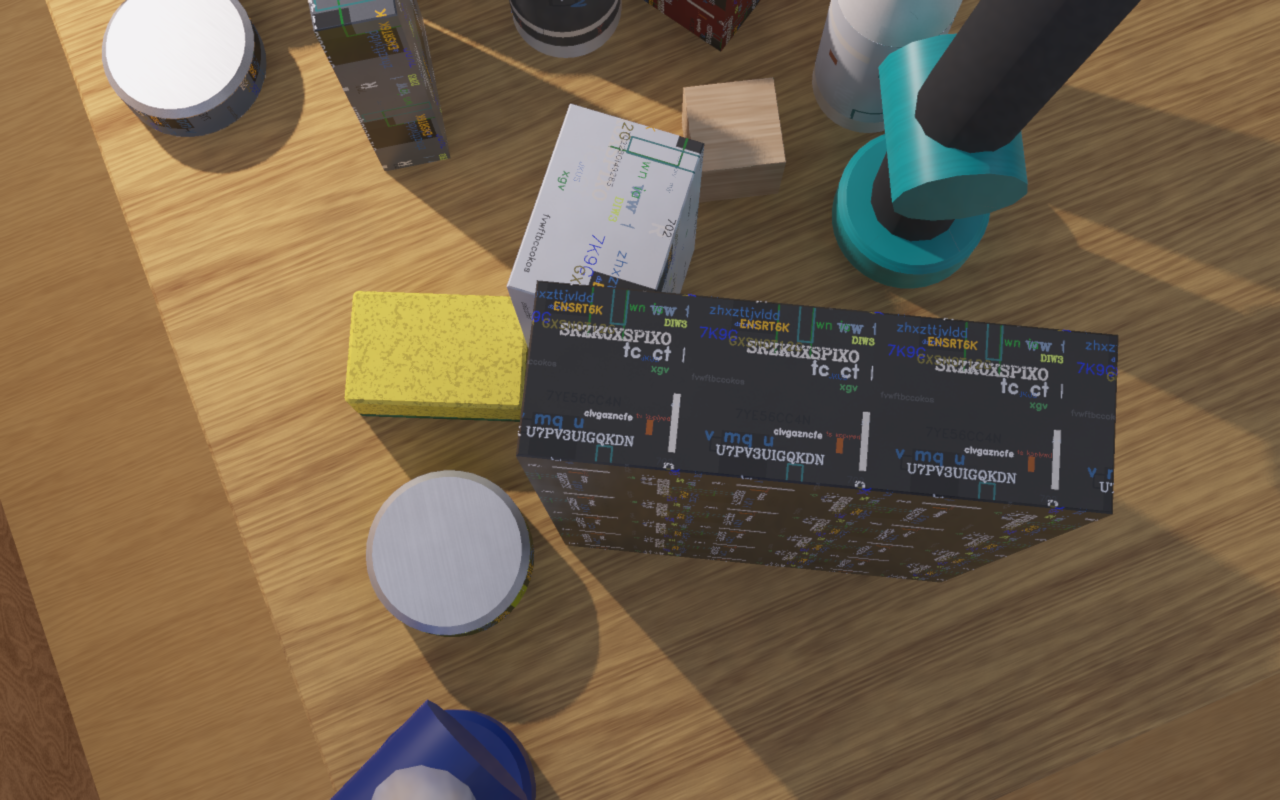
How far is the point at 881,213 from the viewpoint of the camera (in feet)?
2.484

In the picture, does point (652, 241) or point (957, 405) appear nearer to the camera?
point (957, 405)

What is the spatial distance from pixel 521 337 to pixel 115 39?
0.939ft

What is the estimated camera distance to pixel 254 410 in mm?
786

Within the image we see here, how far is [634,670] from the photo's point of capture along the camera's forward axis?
0.756 m

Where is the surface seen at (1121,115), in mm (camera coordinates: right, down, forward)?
(275, -163, 818)

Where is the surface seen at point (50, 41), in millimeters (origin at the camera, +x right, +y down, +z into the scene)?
(-638, -388, 1546)

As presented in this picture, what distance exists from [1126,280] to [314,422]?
1.500 feet

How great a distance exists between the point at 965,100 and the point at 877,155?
17.1 centimetres

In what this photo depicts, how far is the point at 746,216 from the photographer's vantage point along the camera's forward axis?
0.807 meters

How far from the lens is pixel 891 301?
0.796m

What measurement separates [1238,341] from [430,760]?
1.621ft

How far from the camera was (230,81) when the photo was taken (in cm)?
78.9

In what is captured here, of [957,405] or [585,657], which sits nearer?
[957,405]

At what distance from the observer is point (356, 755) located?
0.748 m

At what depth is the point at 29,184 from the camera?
1513 mm

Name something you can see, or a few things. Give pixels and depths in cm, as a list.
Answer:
- sponge (435, 357): 75.2 cm
- box (611, 211): 64.2 cm

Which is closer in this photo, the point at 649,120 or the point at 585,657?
the point at 585,657
